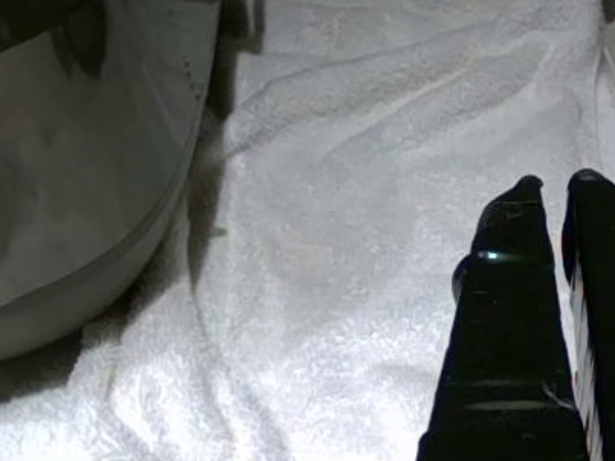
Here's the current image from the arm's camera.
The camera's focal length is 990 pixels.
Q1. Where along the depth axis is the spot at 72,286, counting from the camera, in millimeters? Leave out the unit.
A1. 333

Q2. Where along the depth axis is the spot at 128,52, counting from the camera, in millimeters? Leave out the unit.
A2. 318

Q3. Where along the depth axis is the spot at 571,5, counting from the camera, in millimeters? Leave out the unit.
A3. 461

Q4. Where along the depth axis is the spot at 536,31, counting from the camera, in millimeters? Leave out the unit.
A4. 459

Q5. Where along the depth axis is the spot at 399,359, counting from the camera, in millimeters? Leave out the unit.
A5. 341

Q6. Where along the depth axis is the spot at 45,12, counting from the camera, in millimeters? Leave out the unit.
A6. 281

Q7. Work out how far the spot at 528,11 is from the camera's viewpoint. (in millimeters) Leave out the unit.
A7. 469

